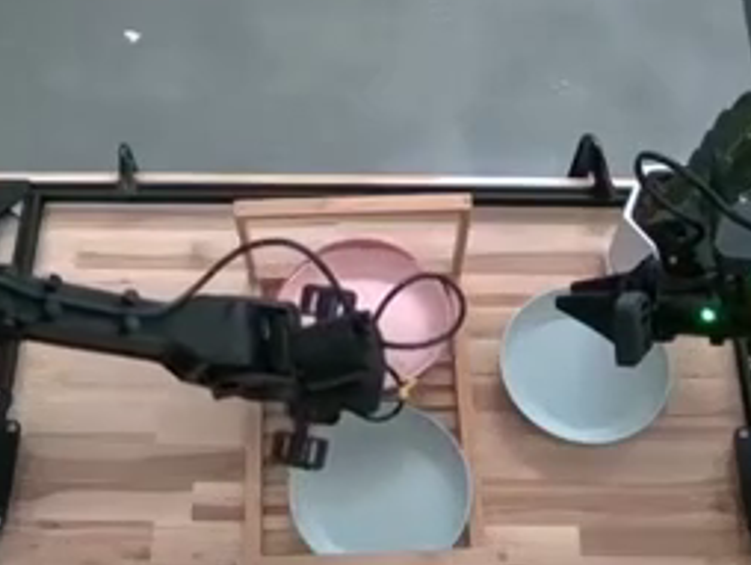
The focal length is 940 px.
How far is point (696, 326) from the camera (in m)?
0.79
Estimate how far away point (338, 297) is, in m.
0.93
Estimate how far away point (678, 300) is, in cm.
78.9
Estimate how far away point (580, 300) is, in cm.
83.4
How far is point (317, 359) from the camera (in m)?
0.81
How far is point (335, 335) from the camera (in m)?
0.80
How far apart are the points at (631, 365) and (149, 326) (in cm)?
38.8
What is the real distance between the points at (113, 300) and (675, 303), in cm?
46.1
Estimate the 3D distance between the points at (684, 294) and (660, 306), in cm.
2.2
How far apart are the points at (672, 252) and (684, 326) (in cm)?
7.2
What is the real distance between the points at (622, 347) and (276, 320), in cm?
29.1
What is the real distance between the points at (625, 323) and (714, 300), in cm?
8.6
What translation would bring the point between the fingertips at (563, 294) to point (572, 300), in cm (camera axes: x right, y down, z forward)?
0.1, 0.7, -3.1
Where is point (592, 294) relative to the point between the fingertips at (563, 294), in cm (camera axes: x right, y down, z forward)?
1.5, 0.3, -5.0
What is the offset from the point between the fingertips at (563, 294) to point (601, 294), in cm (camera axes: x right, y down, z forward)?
2.1, 0.3, -5.7
